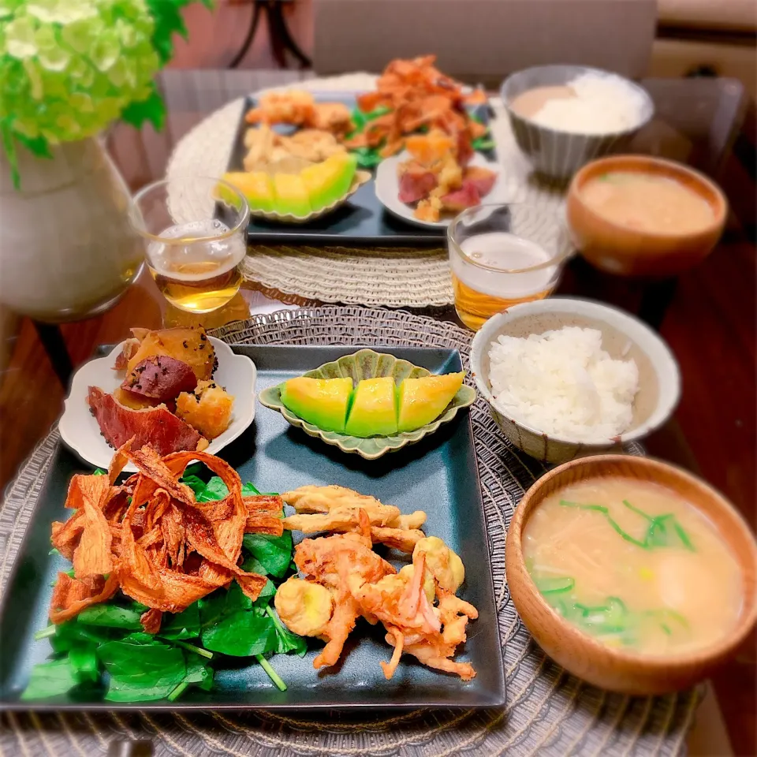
Query: How far is the second green melon dish at (370, 401) from me, looking through this camera in centimetres? Tell me briefly.
Result: The second green melon dish at (370, 401) sits about 62 centimetres away.
Query: Give me the range from the camera to the white ceramic plate at (110, 379). Answer in centimetres. Tell me briefly.
Result: Looks like 64 centimetres.
Query: Of the second rice bowl at (613, 343) and the black square plate at (346, 218), which one is farther from the camera? Tell me briefly.
Result: The farther one is the black square plate.
Query: At what distance from the camera does the woven placemat at (352, 262) appear in centimetres? Tell me briefly.
Result: Approximately 79 centimetres.
Query: Give the depth of point (2, 393) relative to the camera. Answer in centimetres. Tell me briefly.
Result: 71 centimetres from the camera.
Query: Now find how far point (422, 338) is from the green leaf-shaped dish at (356, 373). Answer in centimetres. Tell me briefly.
Result: It's about 8 centimetres.
Query: Identify whichever of point (555, 138) and point (422, 338) lies farther from the camera. Tell me briefly.
Result: Probably point (555, 138).
Query: What distance is there between the second green melon dish at (370, 401) and the woven placemat at (352, 262) in centimetres? Tell me briefly.
Result: I get 20 centimetres.
